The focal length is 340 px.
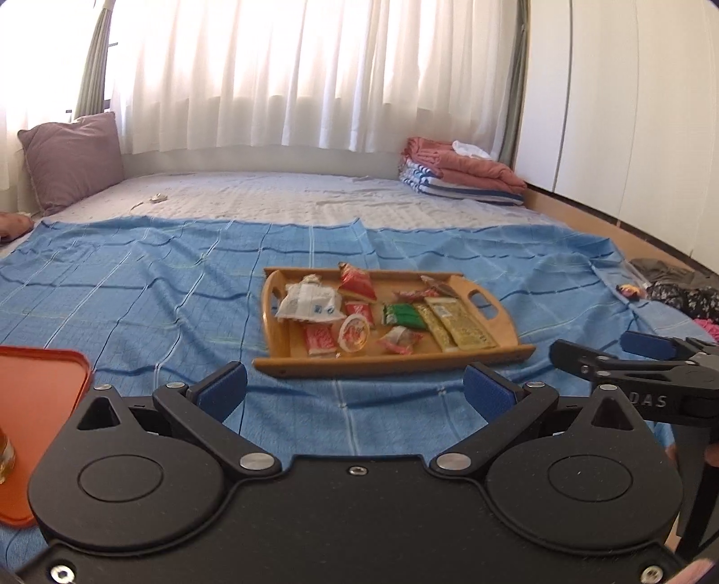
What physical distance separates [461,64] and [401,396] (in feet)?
6.086

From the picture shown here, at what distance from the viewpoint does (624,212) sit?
37.98 inches

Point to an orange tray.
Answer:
(33, 404)

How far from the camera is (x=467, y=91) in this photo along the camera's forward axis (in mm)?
1599

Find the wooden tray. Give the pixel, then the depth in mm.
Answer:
(391, 361), 376 mm

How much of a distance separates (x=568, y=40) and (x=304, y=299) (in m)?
1.645

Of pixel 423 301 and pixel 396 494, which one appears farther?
pixel 423 301

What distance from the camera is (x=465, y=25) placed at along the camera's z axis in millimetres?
1401

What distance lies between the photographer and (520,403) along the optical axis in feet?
0.271

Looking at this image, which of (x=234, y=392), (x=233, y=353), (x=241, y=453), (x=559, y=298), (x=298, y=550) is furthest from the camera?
(x=559, y=298)

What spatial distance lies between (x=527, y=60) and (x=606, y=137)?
76.7cm

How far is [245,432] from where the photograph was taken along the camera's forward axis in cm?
28.2

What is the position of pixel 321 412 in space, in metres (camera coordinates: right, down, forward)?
(-0.036, 0.126, 0.309)

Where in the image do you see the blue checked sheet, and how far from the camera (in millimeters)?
(135, 287), 480 millimeters

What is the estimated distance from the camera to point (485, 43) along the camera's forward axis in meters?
1.462

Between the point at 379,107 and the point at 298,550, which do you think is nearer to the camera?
the point at 298,550

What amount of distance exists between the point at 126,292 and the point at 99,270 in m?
0.140

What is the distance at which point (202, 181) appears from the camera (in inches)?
52.25

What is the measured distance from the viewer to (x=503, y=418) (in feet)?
0.245

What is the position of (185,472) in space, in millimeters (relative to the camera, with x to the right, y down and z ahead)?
(-33, 37, 51)
